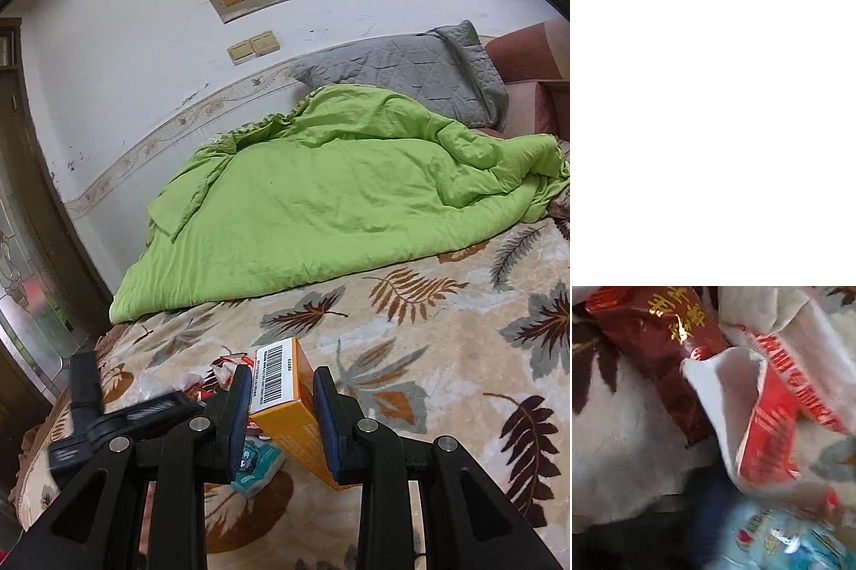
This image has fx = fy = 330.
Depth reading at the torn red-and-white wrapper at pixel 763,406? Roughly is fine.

104 mm.

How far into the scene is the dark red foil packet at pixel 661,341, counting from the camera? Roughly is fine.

112 mm.

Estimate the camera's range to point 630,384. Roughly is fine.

131 mm.

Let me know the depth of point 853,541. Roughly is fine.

176 mm.

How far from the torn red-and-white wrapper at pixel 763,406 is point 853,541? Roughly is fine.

122 mm.

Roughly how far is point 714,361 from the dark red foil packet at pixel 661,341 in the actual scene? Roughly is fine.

21 mm.

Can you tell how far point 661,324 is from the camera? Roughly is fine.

110 mm.

